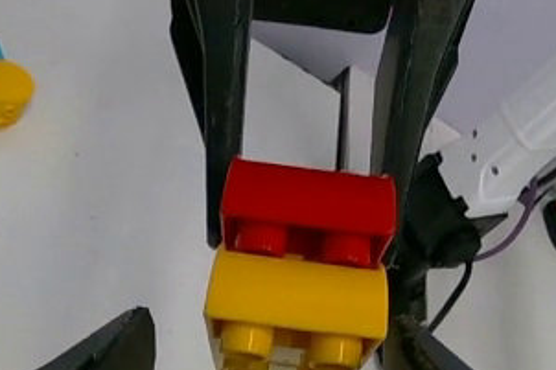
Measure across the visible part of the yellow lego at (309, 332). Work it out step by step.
Actual size ≈ 3.0 cm
Opposite edges: (207, 320), (381, 341)
Size in the image = √((381 - 207)² + (341 - 320)²) = 175 px
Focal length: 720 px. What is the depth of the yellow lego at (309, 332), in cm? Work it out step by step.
Depth = focal length · actual size / size in the image = 720 · 3.0 / 175 = 12.3 cm
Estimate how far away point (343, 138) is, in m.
0.80
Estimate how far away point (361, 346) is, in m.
0.13
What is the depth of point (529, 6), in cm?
80.5
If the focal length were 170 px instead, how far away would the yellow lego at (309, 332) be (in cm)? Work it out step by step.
Depth = focal length · actual size / size in the image = 170 · 3.0 / 175 = 2.9 cm
